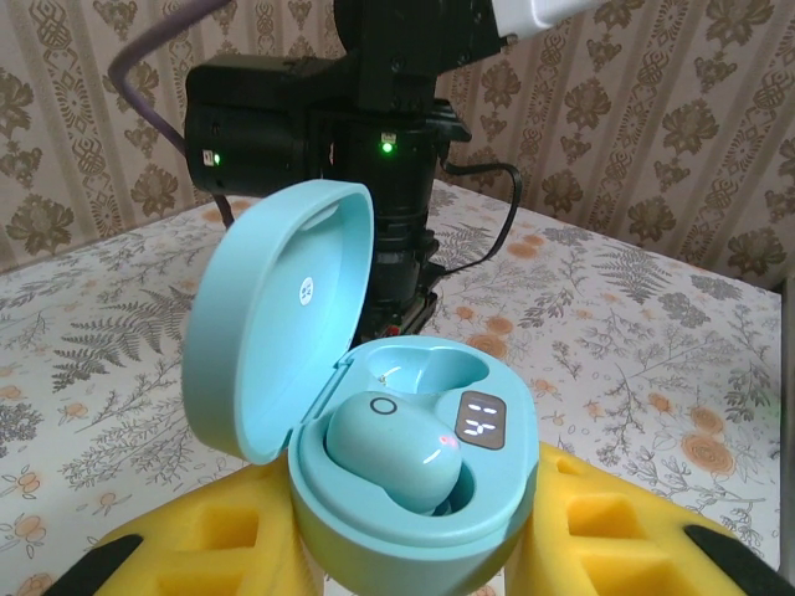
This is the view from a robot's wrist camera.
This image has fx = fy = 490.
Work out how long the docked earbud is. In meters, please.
0.020
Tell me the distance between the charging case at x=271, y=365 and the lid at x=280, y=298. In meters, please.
0.012
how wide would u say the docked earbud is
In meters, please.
0.013
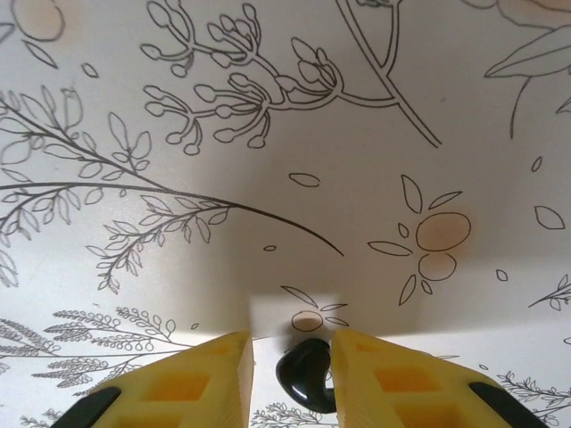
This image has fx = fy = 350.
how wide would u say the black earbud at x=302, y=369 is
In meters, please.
0.013
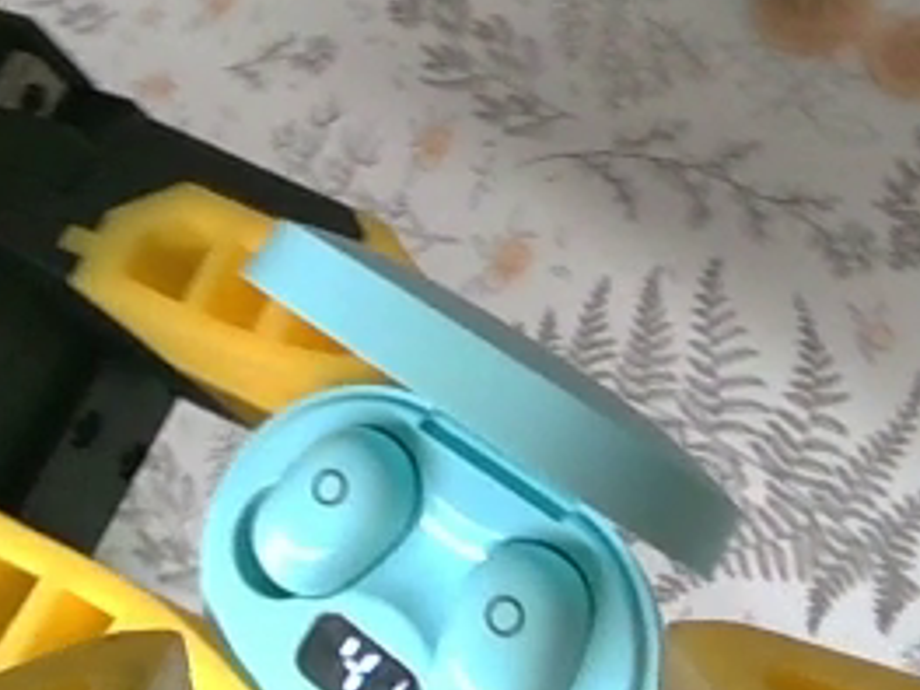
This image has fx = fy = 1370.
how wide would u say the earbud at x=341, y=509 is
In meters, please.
0.014
